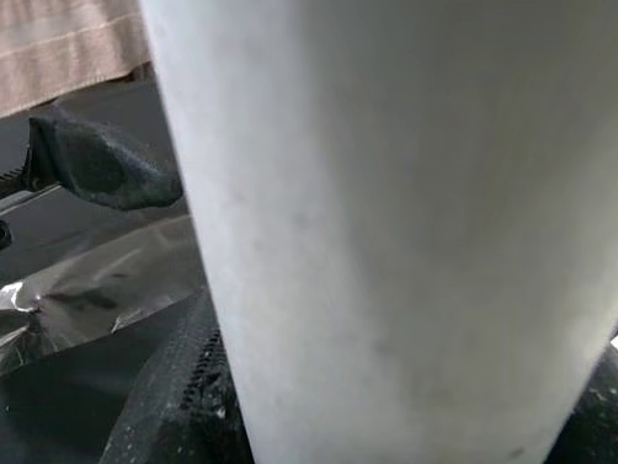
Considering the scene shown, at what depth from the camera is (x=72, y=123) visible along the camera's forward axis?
18.9 centimetres

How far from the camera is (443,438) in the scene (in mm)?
57

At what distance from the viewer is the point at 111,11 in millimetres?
730

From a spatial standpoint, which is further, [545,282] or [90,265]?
[90,265]

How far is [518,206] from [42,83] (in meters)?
0.811

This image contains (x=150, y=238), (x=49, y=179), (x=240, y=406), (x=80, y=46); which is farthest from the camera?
(x=80, y=46)

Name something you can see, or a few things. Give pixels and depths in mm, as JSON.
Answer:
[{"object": "white leg", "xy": [424, 198], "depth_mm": 40}]

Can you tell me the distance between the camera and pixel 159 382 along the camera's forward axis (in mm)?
65

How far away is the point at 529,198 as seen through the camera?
1.58 inches

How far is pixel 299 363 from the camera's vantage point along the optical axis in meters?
0.055

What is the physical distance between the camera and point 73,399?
0.701 ft

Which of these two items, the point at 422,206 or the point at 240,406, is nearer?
the point at 422,206

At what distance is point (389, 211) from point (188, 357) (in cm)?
3.8

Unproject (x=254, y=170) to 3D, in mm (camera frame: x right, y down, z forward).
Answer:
(-5, -6, 45)

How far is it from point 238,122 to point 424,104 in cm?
1.6

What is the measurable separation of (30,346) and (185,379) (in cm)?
20.3

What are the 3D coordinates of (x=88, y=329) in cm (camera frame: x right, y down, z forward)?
(-10.2, 4.5, 23.8)

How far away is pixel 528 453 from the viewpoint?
0.061 m
